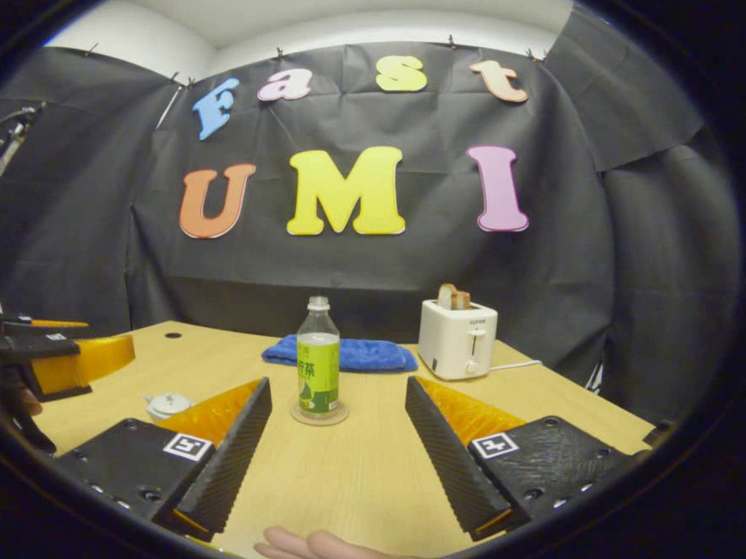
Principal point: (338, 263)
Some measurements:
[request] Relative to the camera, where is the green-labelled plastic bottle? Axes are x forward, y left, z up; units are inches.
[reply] (13.7, 1.2, -4.2)
